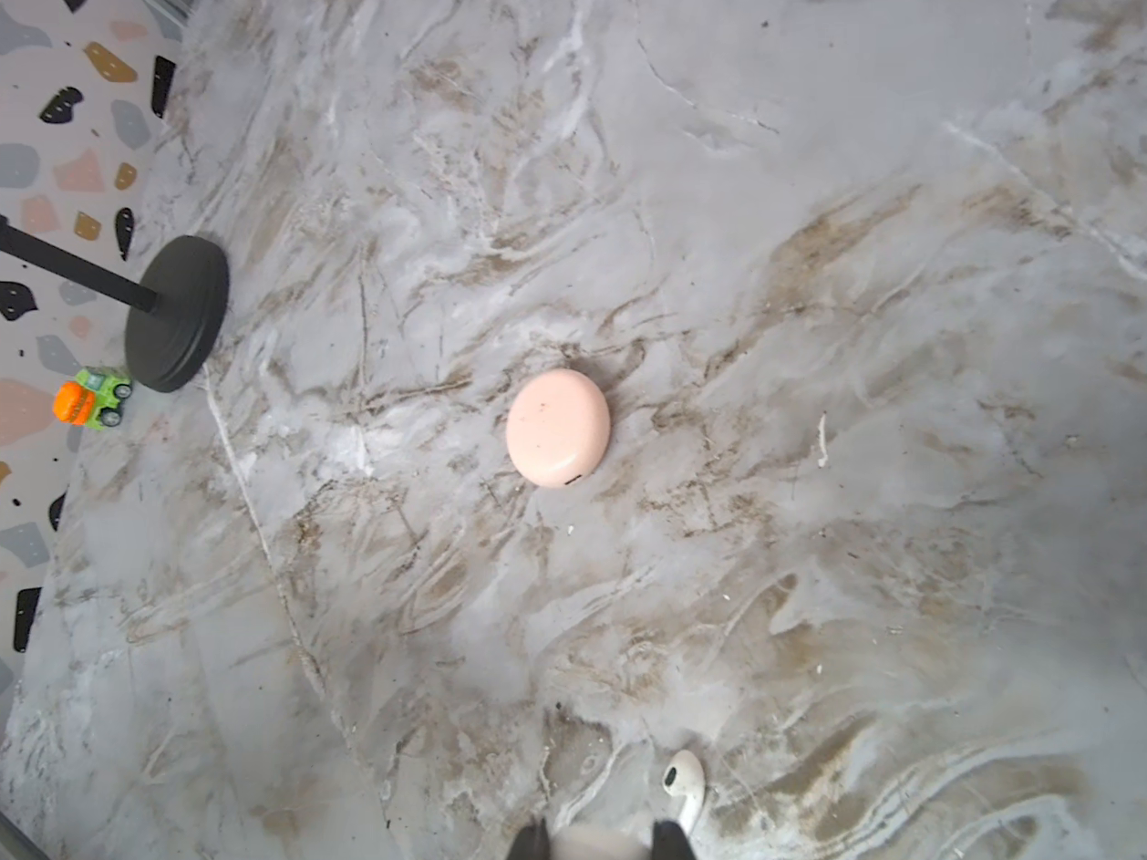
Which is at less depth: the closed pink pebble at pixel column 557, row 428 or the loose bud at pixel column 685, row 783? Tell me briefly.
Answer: Closer: the loose bud
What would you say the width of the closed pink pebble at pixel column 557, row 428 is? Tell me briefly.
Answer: Probably around 4.9 cm.
